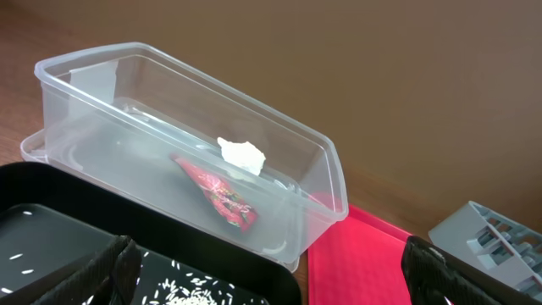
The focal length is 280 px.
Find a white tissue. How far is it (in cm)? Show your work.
Location: (241, 156)
Opposite edges: (218, 142), (262, 163)
Span in the image = sqrt((262 - 218)**2 + (163 - 142)**2) = 49 px
Actual span ~ 6.8 cm
Depth = focal length * actual span / span in the image = 280 * 6.8 / 49 = 38.9 cm
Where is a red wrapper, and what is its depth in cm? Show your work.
Location: (218, 194)
Opposite edges: (181, 157), (251, 225)
Span in the image = sqrt((251 - 181)**2 + (225 - 157)**2) = 98 px
Actual span ~ 9.8 cm
Depth = focal length * actual span / span in the image = 280 * 9.8 / 98 = 28.0 cm
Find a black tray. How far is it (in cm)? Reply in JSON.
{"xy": [51, 246], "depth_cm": 21.9}
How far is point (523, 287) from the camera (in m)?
0.385
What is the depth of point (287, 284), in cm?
25.6
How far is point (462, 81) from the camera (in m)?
0.558
